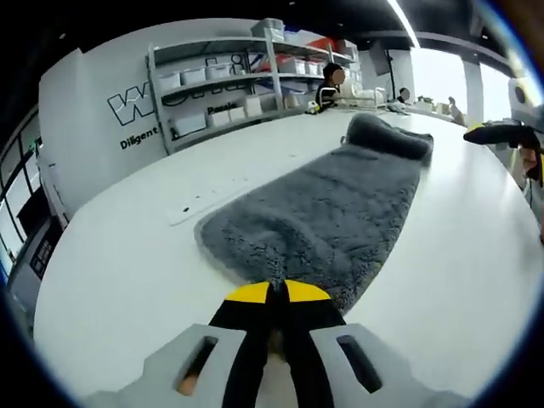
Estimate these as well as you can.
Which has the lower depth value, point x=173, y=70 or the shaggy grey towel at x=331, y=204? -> the shaggy grey towel at x=331, y=204
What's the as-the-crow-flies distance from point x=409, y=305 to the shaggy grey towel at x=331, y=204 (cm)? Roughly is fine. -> about 13cm
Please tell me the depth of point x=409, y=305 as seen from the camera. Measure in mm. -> about 85mm
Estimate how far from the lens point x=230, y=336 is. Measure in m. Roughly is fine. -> about 0.06m
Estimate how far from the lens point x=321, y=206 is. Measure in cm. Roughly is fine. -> about 19cm
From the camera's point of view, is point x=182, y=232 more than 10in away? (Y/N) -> N
